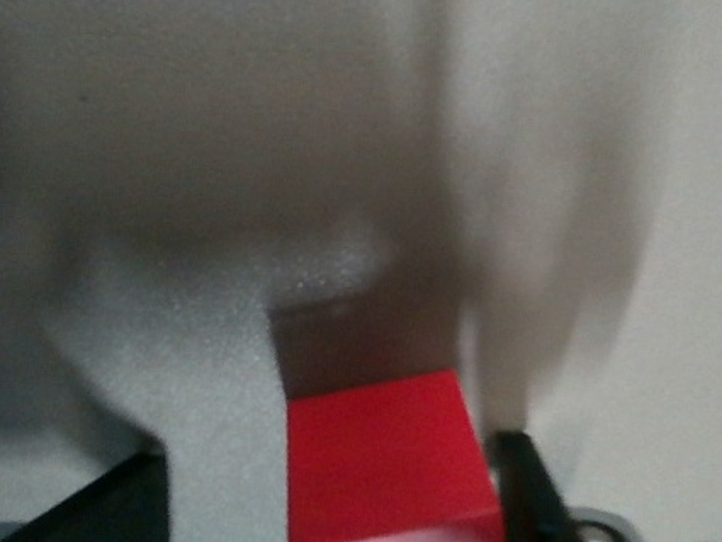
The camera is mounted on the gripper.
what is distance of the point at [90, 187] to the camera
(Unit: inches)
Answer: Roughly 4 in
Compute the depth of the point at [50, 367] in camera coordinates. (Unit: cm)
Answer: Roughly 13 cm
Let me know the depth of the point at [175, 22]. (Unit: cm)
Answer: Roughly 10 cm
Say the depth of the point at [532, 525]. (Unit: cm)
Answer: Roughly 12 cm
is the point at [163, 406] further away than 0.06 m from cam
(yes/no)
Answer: Yes
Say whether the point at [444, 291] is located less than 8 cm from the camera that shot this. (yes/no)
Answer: No
